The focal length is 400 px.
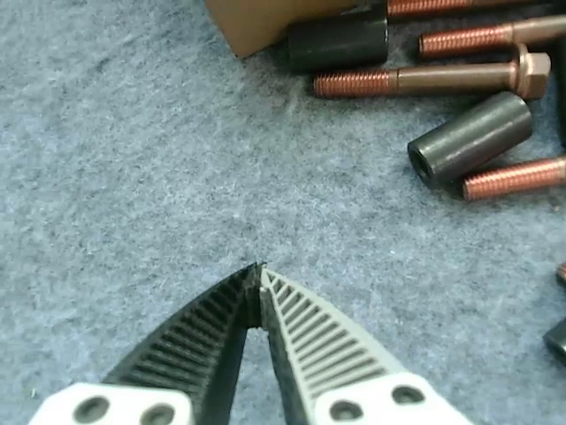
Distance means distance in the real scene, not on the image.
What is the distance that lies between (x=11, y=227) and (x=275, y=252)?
117mm

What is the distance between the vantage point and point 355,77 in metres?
0.142

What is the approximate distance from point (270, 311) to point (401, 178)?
0.066 meters

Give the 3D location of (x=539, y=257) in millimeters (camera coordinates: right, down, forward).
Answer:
(82, 14, 128)

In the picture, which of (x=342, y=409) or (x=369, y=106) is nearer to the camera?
(x=342, y=409)

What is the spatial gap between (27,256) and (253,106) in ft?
0.370

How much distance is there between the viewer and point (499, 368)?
126 mm

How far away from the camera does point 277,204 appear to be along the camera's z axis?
0.148 metres

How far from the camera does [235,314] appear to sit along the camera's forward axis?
0.349 feet

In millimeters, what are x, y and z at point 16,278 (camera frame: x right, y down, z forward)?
(-111, 28, 167)

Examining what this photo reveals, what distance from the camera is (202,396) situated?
0.258 feet

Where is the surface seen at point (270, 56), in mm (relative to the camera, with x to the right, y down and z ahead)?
(-5, -61, 158)

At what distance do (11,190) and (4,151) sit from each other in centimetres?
1.9

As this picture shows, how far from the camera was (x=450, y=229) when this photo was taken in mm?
135

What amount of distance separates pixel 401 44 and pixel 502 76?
0.039 metres

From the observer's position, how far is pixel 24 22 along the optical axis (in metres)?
0.188

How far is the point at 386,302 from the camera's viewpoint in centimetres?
13.5

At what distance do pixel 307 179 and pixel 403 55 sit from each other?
0.058 m

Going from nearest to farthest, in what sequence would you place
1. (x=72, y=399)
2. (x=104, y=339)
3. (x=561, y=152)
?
(x=72, y=399) < (x=561, y=152) < (x=104, y=339)

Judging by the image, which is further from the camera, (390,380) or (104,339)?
(104,339)

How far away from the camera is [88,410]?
7.3cm

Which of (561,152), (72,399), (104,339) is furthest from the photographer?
(104,339)

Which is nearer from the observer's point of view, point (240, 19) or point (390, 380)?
point (390, 380)
